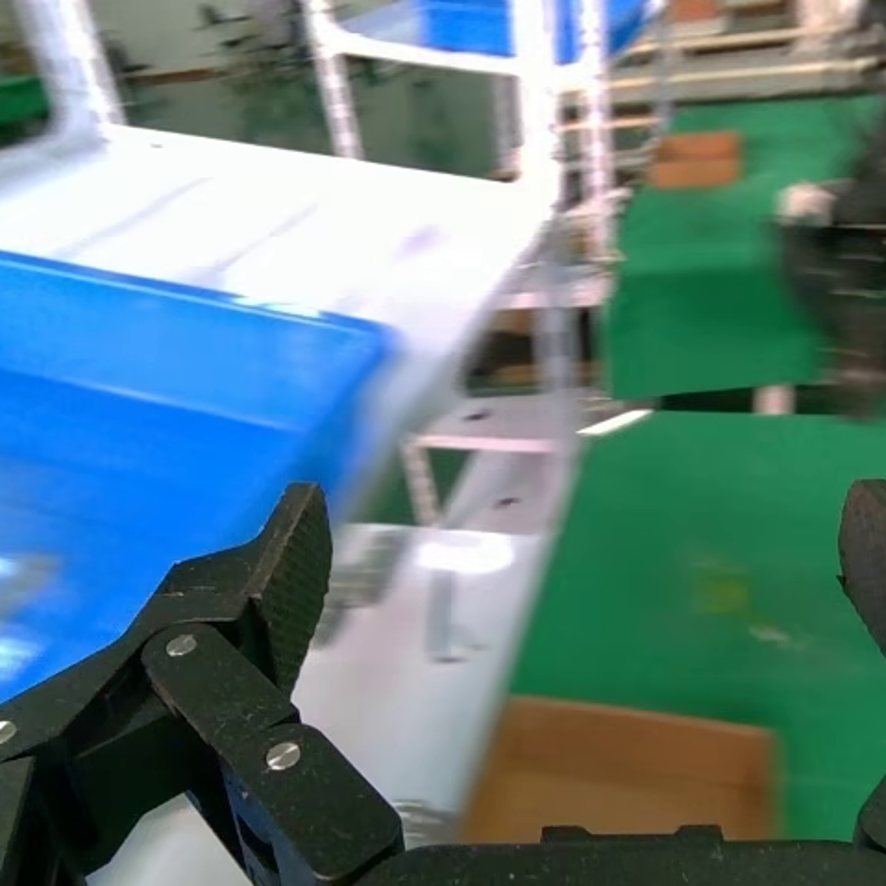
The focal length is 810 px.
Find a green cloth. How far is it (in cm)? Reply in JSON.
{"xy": [740, 537], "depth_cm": 70.3}
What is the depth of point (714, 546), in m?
0.698
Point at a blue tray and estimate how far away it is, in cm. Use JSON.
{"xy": [111, 369], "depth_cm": 45.7}
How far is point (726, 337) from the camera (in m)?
1.354
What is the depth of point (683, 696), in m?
0.577
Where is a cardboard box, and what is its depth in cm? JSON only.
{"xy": [631, 768], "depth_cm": 53.8}
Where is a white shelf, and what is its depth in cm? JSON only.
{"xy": [222, 204], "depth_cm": 63.9}
